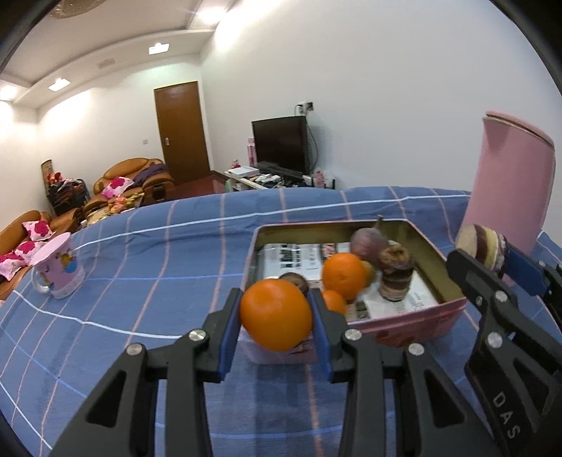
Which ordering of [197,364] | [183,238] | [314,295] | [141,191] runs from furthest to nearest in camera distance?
[141,191] → [183,238] → [314,295] → [197,364]

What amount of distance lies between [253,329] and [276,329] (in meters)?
0.012

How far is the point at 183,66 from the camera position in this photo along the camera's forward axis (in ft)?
9.564

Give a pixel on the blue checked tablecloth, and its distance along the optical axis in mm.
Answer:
(158, 246), 300 mm

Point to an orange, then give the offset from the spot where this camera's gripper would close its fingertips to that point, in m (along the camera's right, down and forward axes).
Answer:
(276, 315), offset (0.001, -0.001, -0.037)

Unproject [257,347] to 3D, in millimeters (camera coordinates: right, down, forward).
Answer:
(-13, 77, 141)

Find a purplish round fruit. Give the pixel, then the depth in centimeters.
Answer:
(369,241), 21.9 centimeters

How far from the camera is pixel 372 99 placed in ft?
3.084

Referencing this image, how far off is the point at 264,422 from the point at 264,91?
92.15 inches

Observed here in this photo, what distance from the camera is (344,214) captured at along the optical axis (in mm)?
289

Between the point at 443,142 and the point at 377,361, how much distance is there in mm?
1112

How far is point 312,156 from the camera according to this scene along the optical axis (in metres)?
1.578

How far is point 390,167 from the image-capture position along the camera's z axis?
1.041 m

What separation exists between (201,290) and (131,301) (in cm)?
10.0

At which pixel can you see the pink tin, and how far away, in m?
[415,318], 0.127 m

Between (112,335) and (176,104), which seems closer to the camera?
(112,335)

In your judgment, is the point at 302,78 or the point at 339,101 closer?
the point at 339,101

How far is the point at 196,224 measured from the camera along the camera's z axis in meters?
0.302

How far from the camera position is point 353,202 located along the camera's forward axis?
293 mm

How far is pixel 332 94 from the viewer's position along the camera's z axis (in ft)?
3.823

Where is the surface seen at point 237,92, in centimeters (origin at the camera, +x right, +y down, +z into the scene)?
(-48.3, -190.1, 226.5)
